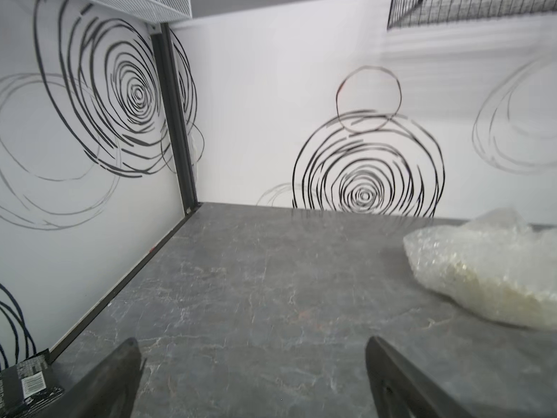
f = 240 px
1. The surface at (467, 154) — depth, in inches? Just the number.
19.4
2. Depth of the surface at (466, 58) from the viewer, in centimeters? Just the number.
43.7
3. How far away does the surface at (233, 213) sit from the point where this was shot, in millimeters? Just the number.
528
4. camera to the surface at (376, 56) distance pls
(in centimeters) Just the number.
45.1
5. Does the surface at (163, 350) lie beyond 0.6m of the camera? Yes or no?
No
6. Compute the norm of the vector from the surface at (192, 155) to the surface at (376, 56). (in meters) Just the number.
0.427
